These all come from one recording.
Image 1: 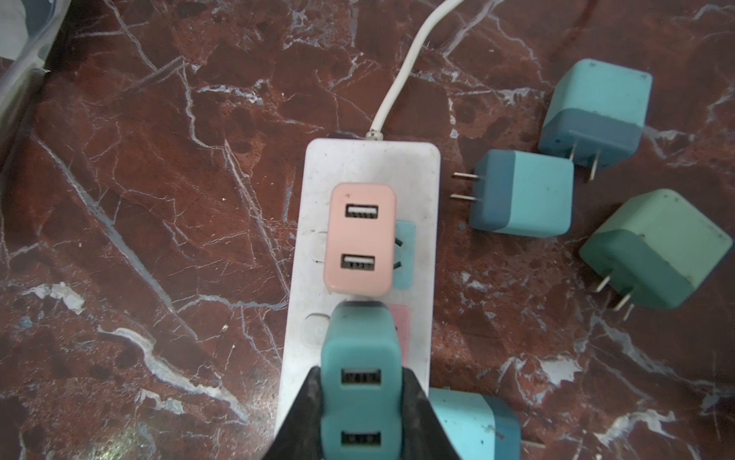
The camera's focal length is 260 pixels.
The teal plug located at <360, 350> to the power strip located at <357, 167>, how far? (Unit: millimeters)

93 mm

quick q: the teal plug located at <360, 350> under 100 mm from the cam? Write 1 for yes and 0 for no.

1

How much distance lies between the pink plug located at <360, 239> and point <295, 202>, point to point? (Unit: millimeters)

99 mm

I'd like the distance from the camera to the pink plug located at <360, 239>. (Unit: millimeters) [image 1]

96 mm

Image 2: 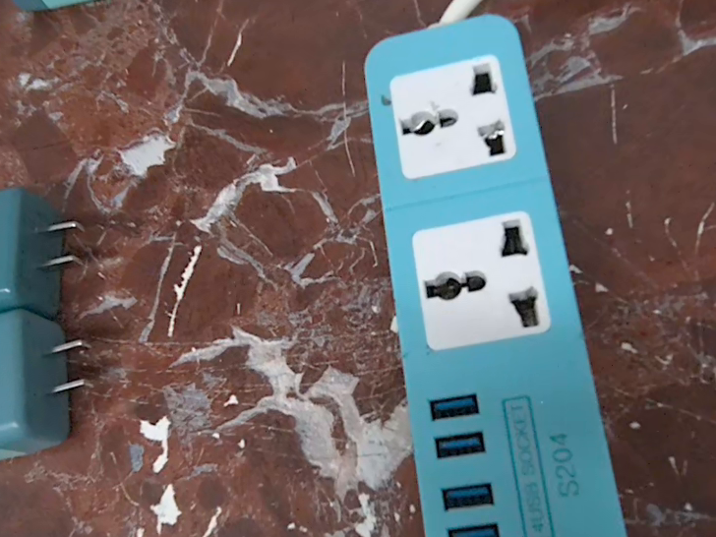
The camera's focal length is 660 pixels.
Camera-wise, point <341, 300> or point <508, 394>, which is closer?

point <508, 394>

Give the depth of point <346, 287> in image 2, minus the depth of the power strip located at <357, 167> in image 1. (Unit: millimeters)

82 mm

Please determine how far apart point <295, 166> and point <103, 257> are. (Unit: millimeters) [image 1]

158 mm

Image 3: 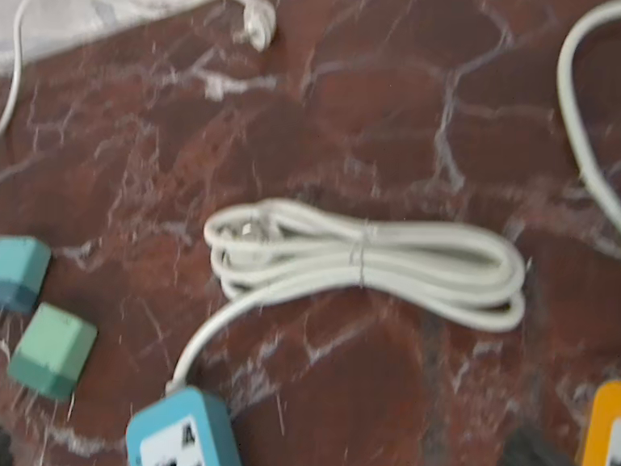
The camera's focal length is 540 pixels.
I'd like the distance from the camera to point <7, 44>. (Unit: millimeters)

555 mm

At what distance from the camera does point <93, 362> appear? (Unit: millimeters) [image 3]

370 mm

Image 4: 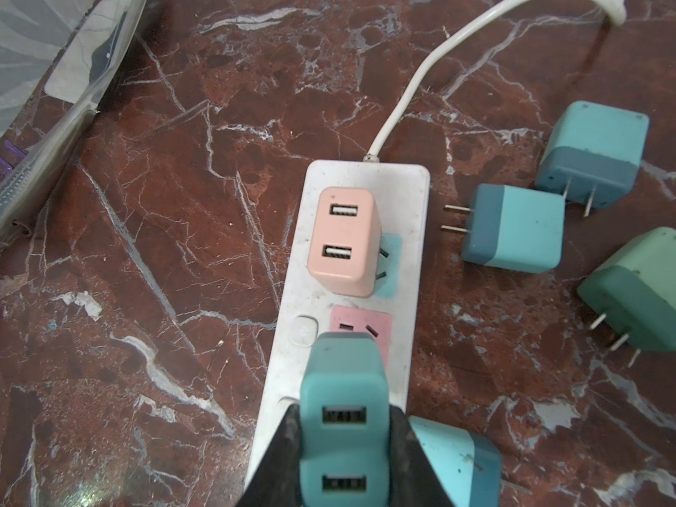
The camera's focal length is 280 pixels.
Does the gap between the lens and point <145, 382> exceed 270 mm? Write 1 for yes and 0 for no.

0

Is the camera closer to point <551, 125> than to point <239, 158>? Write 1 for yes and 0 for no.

1

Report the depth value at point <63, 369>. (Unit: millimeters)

229 mm

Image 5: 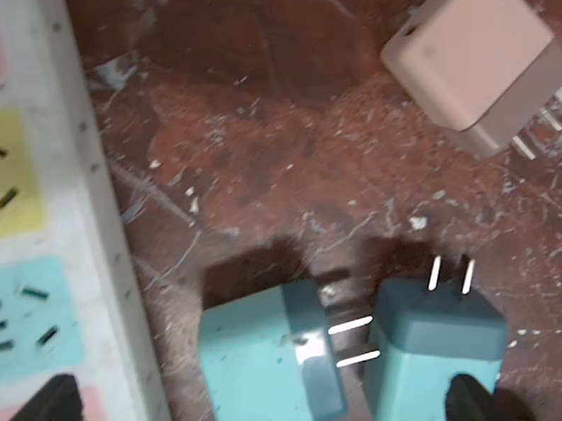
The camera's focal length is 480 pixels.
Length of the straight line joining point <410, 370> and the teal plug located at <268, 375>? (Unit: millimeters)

48 mm

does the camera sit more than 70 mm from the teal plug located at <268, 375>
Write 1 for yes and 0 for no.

1

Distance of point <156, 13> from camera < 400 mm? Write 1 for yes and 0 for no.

1

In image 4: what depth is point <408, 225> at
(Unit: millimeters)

166 mm

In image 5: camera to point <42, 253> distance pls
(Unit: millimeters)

143 mm

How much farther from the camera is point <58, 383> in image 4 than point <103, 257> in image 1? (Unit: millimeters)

34 mm

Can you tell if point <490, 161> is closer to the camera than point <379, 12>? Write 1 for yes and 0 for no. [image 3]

1

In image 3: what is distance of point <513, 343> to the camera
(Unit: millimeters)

307 mm

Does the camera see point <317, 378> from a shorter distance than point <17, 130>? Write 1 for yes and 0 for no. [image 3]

1

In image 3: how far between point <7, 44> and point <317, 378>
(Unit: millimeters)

491 mm

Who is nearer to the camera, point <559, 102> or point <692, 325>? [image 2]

point <692, 325>

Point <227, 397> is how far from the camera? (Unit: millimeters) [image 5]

169 mm

